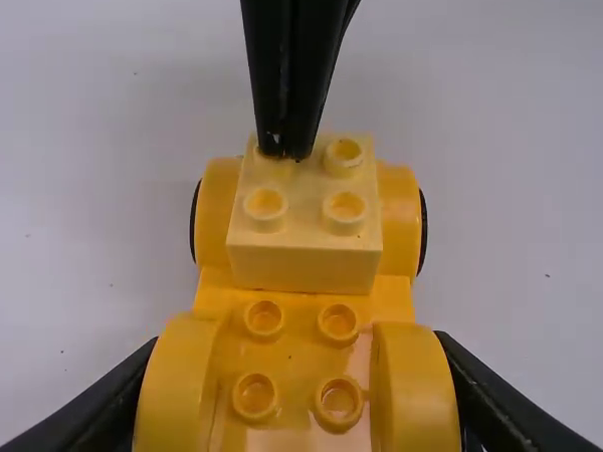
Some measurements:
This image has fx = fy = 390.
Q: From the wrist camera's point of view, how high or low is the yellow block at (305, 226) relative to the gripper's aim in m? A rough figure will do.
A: 0.03 m up
